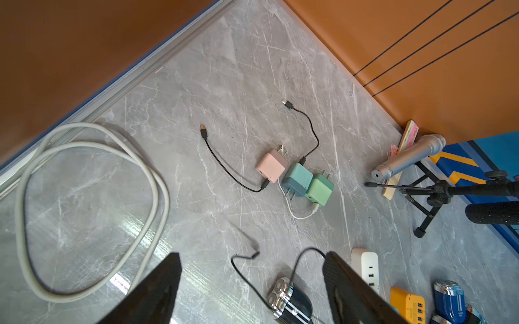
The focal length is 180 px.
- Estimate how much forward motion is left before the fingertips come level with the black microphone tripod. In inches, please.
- 8.5 inches
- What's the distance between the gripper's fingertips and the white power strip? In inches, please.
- 13.5 inches
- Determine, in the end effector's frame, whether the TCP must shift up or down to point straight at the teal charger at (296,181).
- down
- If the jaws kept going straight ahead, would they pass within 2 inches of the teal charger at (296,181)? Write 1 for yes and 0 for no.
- 0
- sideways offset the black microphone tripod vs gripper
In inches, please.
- 13.7 inches to the right
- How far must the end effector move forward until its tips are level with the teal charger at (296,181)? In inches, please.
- 8.3 inches
